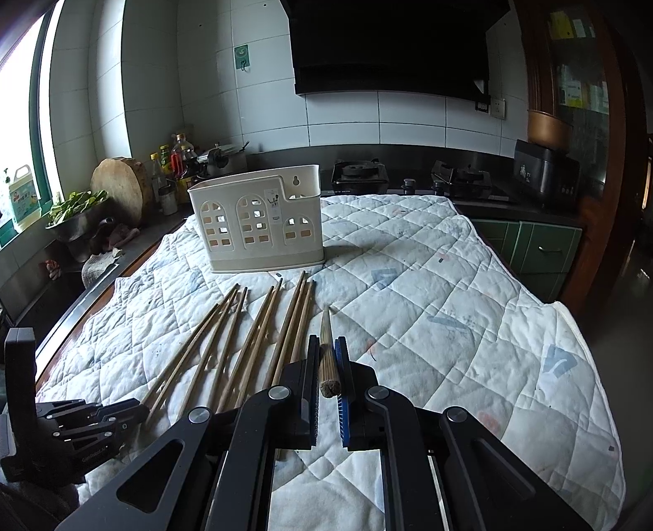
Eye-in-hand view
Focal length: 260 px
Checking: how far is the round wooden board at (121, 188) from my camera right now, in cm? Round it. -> 66
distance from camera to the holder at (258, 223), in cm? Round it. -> 35
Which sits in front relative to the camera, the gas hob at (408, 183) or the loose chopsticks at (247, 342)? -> loose chopsticks
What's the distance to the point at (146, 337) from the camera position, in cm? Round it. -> 28
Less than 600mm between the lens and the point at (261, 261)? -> Yes
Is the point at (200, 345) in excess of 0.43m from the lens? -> No
